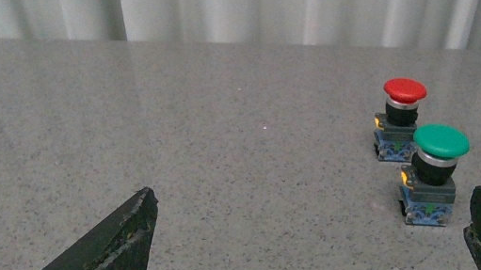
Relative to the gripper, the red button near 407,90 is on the right.
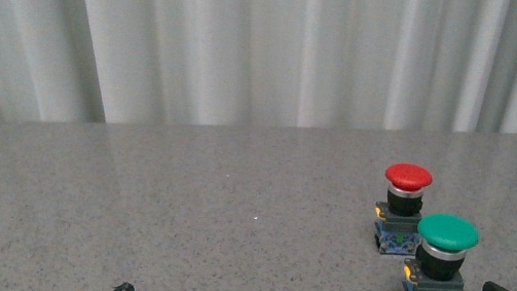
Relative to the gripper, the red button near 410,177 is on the right.
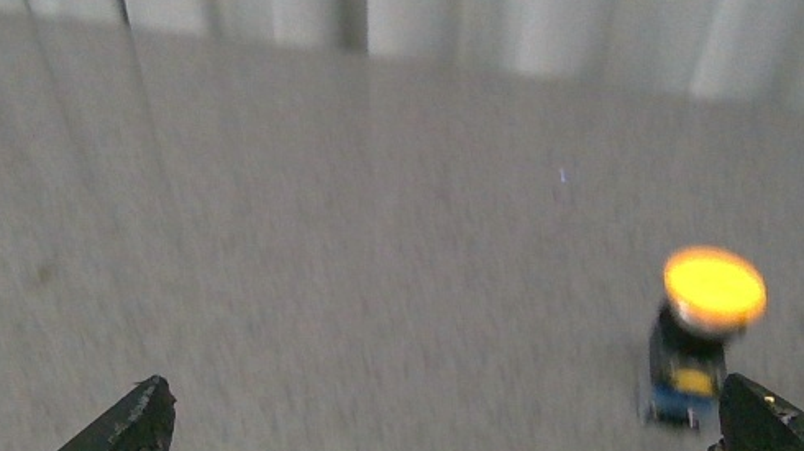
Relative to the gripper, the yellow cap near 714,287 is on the right.
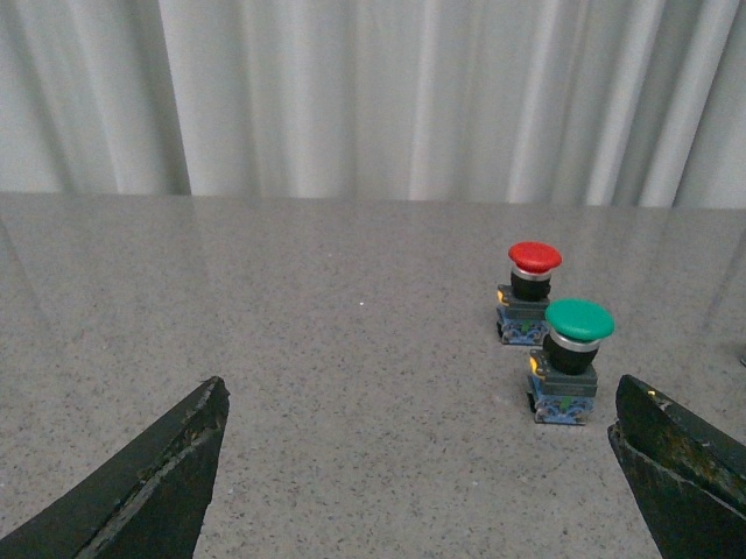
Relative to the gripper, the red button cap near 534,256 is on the right.
